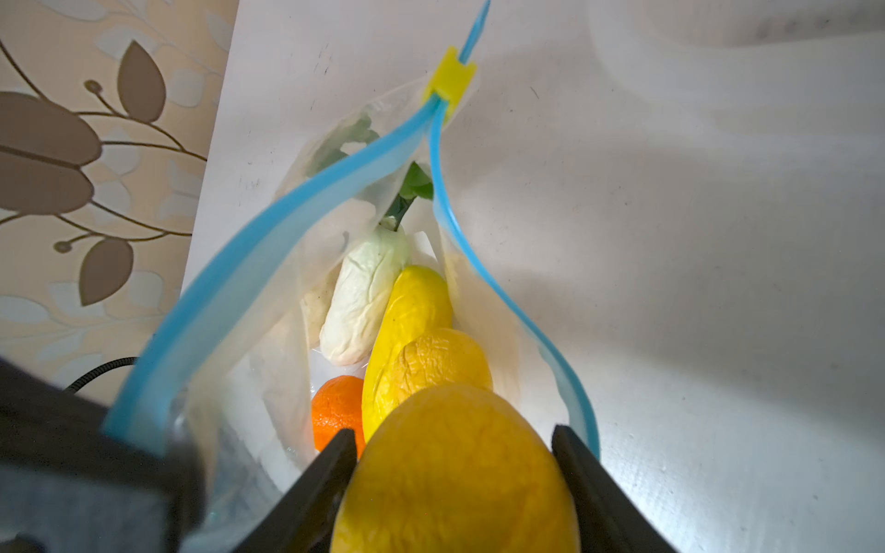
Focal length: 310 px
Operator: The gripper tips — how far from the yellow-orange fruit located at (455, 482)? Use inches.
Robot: 1.1 inches.
